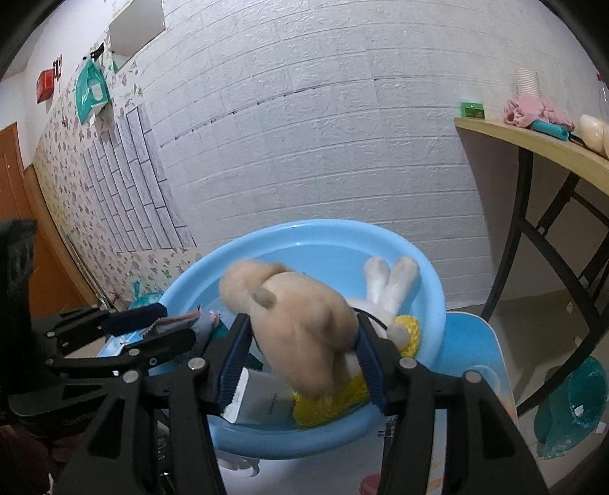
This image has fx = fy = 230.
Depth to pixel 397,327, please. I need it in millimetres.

Estimated at 111 mm.

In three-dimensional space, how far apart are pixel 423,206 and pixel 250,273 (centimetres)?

Around 59.8 cm.

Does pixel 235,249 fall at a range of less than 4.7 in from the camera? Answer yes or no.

No.

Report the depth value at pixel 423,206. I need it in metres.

It's 0.575 m away.

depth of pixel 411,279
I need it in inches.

Looks like 5.6 in.

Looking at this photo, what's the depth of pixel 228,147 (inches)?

Maybe 23.5 in.

